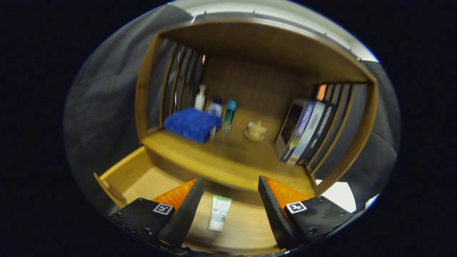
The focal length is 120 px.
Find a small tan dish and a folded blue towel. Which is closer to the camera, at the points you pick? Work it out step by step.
Small tan dish: pixel (255, 131), depth ≈ 48.4 cm
Folded blue towel: pixel (192, 124), depth ≈ 39.6 cm
Comparison: 39.6 < 48.4
Closer to the camera: folded blue towel
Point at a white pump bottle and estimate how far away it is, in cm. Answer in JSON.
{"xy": [200, 97], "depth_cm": 52.4}
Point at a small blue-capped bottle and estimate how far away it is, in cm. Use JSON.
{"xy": [216, 107], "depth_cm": 53.0}
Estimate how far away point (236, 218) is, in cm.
23.6
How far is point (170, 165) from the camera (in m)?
0.365
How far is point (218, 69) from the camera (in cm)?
50.4
